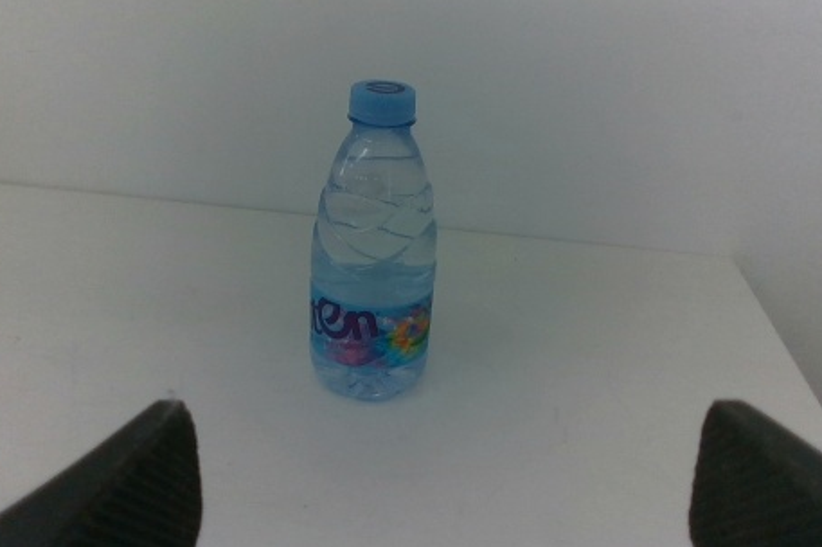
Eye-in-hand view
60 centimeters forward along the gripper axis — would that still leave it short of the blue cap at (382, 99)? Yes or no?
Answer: No
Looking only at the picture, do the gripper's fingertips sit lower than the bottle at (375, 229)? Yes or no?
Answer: Yes
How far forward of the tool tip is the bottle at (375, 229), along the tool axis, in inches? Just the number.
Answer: 10.8
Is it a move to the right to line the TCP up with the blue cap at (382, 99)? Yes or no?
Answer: No
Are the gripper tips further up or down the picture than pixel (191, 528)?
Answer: Up
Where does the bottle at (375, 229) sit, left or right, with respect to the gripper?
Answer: left
